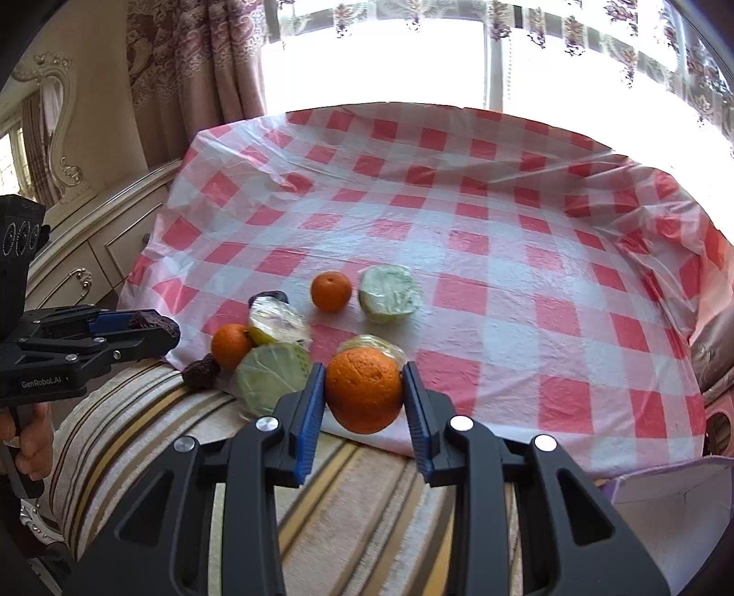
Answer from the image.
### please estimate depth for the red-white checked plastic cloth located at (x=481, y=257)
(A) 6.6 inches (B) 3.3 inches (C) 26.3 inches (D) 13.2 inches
D

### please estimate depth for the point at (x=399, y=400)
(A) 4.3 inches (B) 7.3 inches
A

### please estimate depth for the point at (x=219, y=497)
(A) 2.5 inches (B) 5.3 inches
B

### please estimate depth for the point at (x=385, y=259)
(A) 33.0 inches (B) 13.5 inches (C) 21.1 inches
B

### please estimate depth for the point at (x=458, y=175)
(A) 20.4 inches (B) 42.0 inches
A

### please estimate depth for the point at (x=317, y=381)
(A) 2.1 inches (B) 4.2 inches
B

